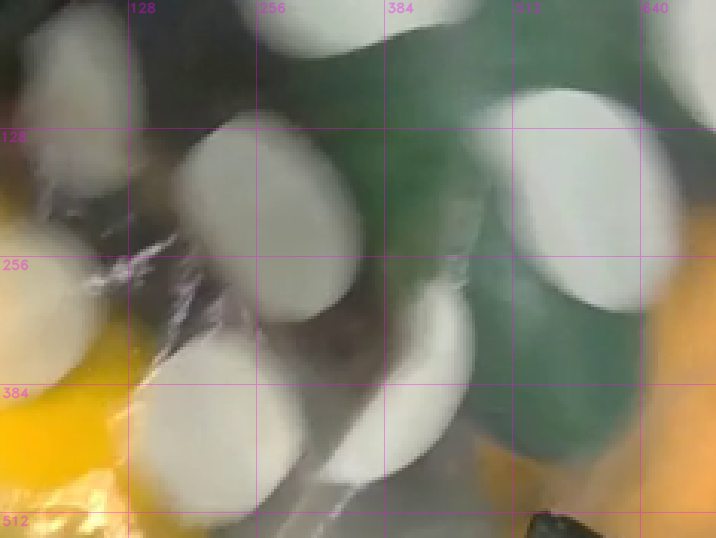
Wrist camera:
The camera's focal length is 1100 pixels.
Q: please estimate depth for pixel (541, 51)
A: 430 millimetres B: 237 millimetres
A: B: 237 millimetres
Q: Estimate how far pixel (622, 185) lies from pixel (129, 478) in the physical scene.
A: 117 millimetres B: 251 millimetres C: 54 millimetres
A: A: 117 millimetres
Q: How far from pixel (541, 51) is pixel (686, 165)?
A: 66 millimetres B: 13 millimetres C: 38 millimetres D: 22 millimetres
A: C: 38 millimetres
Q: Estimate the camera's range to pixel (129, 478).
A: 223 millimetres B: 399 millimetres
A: A: 223 millimetres
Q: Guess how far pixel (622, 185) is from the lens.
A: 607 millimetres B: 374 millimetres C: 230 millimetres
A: C: 230 millimetres
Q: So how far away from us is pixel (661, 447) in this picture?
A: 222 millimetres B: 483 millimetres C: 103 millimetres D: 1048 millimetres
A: A: 222 millimetres
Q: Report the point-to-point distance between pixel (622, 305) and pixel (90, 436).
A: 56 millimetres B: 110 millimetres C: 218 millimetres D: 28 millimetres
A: B: 110 millimetres
